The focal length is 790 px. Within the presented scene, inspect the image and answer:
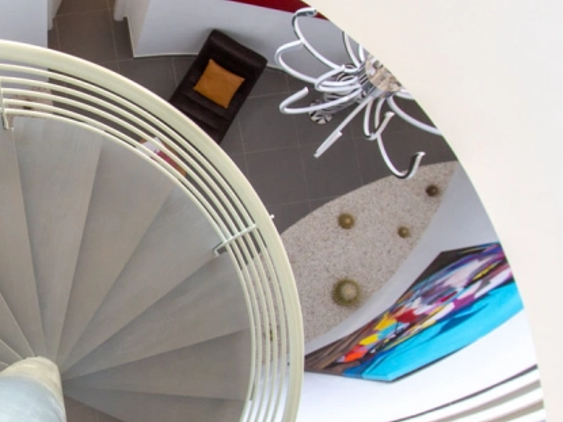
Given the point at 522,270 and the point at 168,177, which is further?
the point at 168,177

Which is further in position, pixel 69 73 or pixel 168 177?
pixel 168 177

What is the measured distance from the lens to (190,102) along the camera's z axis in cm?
857

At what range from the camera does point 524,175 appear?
2943mm

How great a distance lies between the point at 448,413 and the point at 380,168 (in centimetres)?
317

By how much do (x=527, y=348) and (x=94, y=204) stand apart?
13.2ft

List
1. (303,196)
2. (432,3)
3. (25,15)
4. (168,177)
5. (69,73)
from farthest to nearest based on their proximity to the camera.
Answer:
1. (303,196)
2. (25,15)
3. (168,177)
4. (69,73)
5. (432,3)

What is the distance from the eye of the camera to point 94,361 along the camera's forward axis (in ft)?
14.5

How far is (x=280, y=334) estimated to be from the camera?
15.2ft

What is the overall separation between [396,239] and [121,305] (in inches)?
205

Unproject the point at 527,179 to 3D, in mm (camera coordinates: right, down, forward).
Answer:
(744, -79, 2933)

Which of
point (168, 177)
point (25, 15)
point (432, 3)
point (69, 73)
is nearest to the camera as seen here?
point (432, 3)

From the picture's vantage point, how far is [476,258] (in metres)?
8.27

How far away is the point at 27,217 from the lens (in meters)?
4.19

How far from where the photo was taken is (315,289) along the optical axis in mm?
9057

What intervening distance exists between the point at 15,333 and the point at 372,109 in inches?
180

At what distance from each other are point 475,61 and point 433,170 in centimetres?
681

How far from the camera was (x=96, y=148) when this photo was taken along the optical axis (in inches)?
171

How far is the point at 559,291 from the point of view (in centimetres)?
293

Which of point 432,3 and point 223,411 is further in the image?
point 223,411

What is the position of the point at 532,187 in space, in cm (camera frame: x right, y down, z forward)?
(76, -5, 292)

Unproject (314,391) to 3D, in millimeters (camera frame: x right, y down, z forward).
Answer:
(316, 1919, 8671)

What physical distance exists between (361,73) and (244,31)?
3.22 metres
